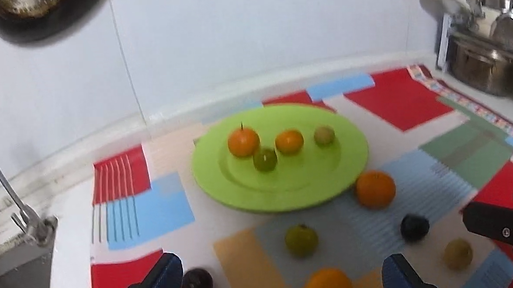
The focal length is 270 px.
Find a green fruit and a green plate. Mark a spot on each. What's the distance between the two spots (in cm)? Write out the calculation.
Green fruit: at (301, 238), depth ≈ 21.9 cm
Green plate: at (306, 179), depth ≈ 30.1 cm
Gap in the image plane ≈ 5.1 cm
Depth gap = 30.1 - 21.9 = 8.2 cm
Total distance = sqrt(gap in the image plane^2 + depth gap^2) = sqrt(5.1^2 + 8.2^2) = 9.7 cm
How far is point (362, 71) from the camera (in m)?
0.494
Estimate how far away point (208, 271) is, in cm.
22.5
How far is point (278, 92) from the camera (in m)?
0.437
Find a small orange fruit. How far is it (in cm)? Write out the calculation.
Location: (376, 188)
Edge pixels: (375, 170), (375, 208)
Size in the image = 208 - 170 = 38 px
Real size ≈ 3.7 cm
Distance from the camera = focal length * real size / size in the image = 270 * 3.7 / 38 = 26.3 cm
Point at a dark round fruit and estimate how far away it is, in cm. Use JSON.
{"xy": [196, 287], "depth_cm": 19.0}
